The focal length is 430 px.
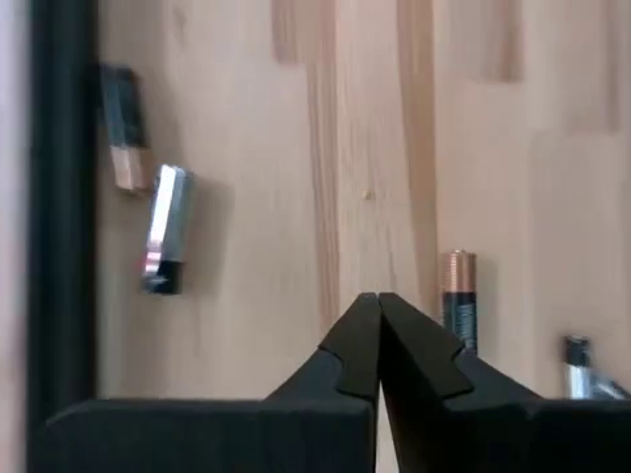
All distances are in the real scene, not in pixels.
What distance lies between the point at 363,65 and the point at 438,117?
4.0cm

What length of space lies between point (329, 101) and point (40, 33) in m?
0.111

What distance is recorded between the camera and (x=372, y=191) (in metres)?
0.184

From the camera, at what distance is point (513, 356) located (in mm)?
184

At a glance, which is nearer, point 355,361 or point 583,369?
point 355,361

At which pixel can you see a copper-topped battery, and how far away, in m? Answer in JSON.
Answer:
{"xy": [459, 301], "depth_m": 0.177}

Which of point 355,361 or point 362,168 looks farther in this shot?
point 362,168

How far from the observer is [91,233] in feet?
0.563

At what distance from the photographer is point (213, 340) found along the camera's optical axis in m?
0.176

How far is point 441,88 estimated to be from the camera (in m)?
0.188

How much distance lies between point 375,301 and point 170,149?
120mm

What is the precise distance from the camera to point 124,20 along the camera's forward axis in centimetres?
18.0

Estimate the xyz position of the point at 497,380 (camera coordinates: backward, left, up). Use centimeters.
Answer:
(-6.1, -2.7, -2.1)

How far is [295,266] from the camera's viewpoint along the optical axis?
180mm

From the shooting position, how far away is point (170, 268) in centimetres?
16.9

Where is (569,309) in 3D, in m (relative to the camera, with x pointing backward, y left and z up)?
(-0.186, -0.117, -0.033)

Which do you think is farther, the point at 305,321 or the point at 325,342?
the point at 305,321

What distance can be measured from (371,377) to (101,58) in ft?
0.575
